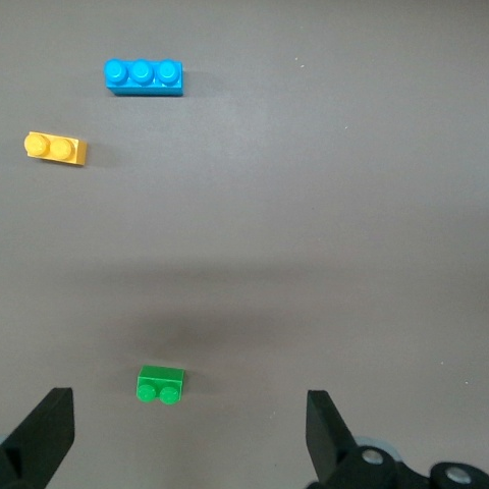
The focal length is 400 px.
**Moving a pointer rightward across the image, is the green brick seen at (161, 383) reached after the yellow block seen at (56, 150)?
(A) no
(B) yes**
B

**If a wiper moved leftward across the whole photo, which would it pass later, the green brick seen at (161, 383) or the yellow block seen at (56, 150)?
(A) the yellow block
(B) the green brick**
A

